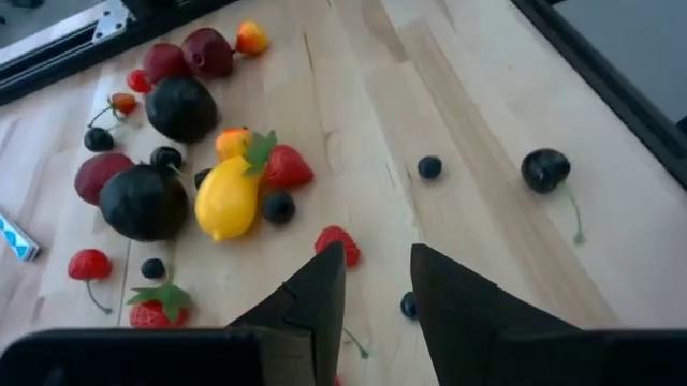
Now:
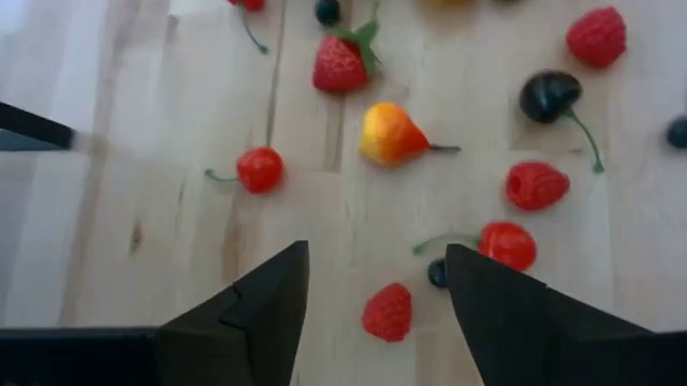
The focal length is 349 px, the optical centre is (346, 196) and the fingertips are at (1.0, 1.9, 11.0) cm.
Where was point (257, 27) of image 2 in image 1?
[104, 292]
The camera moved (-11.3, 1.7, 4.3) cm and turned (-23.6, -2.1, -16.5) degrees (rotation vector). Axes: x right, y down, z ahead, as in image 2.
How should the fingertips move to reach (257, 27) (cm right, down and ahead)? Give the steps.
Same point in image 1: (104, 292)
Lens distortion: small
With the camera's turn undone = (104, 292) rotated by (23.6, 2.1, 16.5) degrees = (123, 77)
Shift in x = 123 - 257 = -134 px
Pixels from centre = 123 - 346 = -223 px
Depth = (focal length * move right - pixels from centre * move ahead) / shift = (349 * (-11.3) - (-223) * 4.3) / (-134) = (-3943.7 - (-958.9)) / (-134) = -2984.8 / (-134) = 22.3 cm
Right of the camera ~ -5.7 cm
Down from the camera ~ -10.9 cm
From the fingertips = (right, down, depth) - fingertips = (-5.7, -10.9, 22.3) - (1.0, 1.9, 11.0) = (-6.7, -12.8, 11.3) cm
Would closing now pinch that exact spot? no
